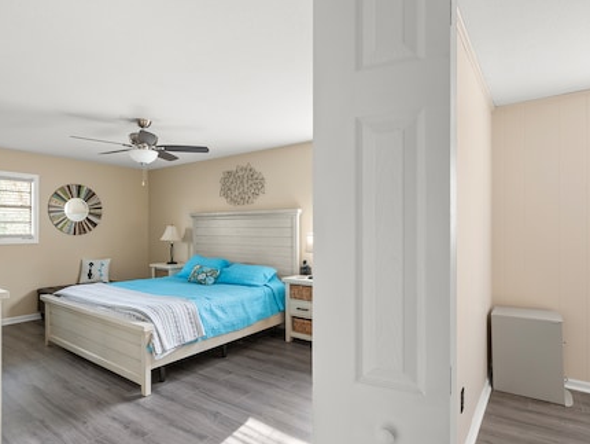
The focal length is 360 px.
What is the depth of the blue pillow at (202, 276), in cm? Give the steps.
Endpoints: (190, 272), (217, 278)
Physical size ≈ 35.0 cm
Size in the image = √((217 − 190)² + (278 − 272)²) = 28 px
Distance = focal length × physical size ÷ size in the image = 360 × 35.0 ÷ 28 = 450.0 cm
